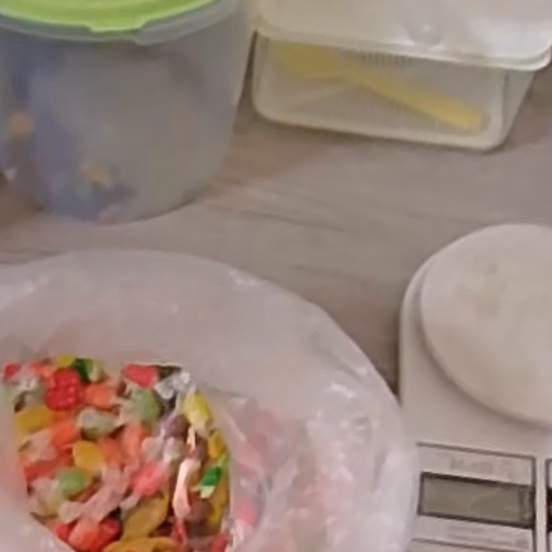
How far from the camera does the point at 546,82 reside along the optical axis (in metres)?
0.694

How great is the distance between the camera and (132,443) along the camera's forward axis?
1.742 feet

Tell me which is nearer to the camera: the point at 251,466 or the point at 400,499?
the point at 400,499

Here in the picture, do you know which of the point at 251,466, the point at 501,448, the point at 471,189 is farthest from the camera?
the point at 471,189

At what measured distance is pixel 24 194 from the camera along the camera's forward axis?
656 millimetres

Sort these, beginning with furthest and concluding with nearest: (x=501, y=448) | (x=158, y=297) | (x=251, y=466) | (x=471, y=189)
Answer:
(x=471, y=189), (x=501, y=448), (x=251, y=466), (x=158, y=297)

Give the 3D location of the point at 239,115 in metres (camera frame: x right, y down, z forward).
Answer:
(-0.027, -0.112, 0.716)

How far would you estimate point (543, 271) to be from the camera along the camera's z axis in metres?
0.616

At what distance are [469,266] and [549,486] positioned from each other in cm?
13.6

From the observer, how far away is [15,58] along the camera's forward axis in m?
0.688

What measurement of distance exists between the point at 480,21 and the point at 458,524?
12.45 inches

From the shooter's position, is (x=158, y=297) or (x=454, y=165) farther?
(x=454, y=165)

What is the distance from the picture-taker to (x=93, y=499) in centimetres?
50.0

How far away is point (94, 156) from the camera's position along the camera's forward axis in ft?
2.232

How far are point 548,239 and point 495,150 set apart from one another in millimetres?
117

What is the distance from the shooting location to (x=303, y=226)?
667mm

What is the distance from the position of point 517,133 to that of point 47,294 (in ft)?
1.361

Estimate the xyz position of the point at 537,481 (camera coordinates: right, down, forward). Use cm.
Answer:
(14.0, 11.2, 55.5)

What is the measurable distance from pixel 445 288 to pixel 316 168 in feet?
0.490

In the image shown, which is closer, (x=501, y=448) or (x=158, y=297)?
(x=158, y=297)

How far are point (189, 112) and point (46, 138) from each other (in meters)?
0.102

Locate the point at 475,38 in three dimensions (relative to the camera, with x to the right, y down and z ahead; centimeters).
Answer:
(12.2, -14.7, 65.6)

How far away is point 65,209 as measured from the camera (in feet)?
2.162
